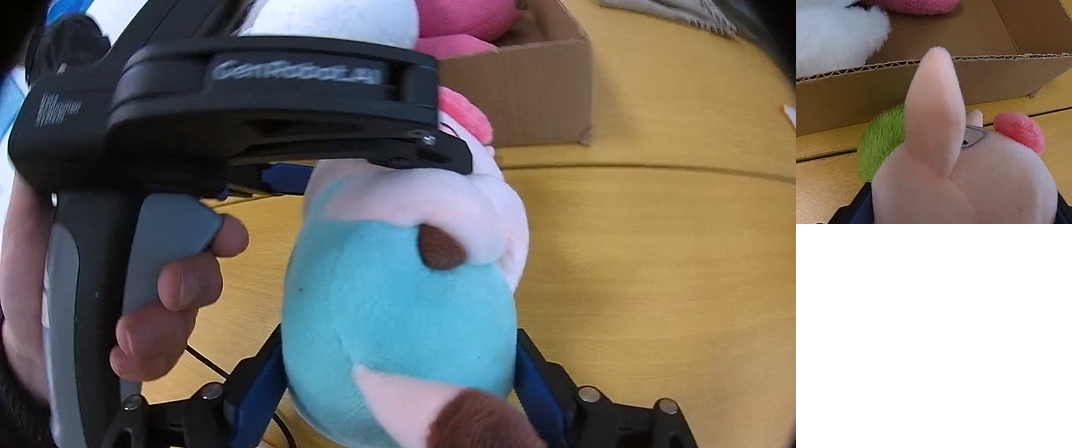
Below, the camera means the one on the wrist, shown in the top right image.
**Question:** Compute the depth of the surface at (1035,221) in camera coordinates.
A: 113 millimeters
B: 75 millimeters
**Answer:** B

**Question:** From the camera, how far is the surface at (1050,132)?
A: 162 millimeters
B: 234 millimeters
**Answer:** B

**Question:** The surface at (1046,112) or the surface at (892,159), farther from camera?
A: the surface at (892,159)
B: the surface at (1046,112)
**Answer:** B

